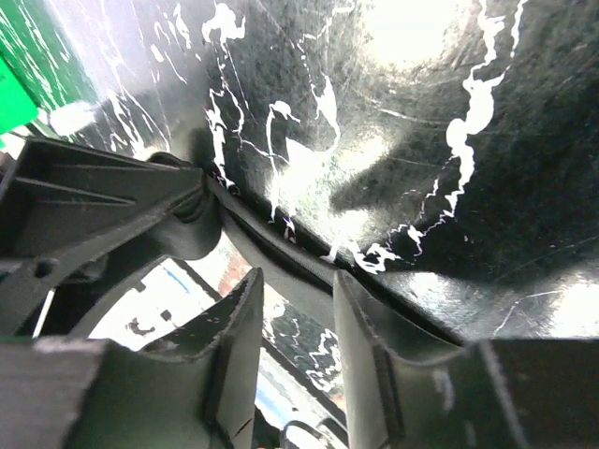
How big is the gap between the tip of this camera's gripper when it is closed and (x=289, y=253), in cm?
2.5

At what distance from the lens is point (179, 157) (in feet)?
0.677

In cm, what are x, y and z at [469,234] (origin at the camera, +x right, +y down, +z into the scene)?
(4.3, 0.2, 9.5)

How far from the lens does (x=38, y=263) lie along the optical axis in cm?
14.4

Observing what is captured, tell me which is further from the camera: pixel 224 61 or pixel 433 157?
pixel 224 61

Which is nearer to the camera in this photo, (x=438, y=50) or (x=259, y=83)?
(x=438, y=50)

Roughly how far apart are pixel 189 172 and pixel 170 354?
0.439ft

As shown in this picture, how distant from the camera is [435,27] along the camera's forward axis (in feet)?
0.227

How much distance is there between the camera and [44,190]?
0.162 m

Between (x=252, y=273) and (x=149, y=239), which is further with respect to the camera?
(x=149, y=239)

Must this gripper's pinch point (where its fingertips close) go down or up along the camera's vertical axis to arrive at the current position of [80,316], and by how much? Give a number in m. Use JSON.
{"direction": "down", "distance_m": 0.025}

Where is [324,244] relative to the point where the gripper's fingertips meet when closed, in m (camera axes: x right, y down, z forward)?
(0.010, -0.013, 0.003)

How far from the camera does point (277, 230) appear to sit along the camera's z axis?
175mm

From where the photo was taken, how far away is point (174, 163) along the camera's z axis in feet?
0.653

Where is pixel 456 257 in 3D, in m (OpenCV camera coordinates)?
(0.043, 0.008, 0.104)

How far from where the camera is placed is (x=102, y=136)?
0.297m

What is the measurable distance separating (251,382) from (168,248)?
0.111m

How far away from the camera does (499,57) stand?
6.5 cm

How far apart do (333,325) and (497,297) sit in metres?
0.107

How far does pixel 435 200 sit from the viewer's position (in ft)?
0.315

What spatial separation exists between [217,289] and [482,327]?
28.3 cm

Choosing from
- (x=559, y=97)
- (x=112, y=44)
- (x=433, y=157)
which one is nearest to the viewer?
(x=559, y=97)

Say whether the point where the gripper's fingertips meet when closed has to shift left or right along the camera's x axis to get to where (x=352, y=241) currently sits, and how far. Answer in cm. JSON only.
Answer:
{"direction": "right", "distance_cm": 2.0}

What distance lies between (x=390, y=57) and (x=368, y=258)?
0.245 ft

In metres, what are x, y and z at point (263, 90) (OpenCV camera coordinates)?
(-0.013, -0.044, 0.117)

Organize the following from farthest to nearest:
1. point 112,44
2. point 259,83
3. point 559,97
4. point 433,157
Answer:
point 112,44 > point 259,83 > point 433,157 > point 559,97

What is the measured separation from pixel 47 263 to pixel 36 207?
34 millimetres
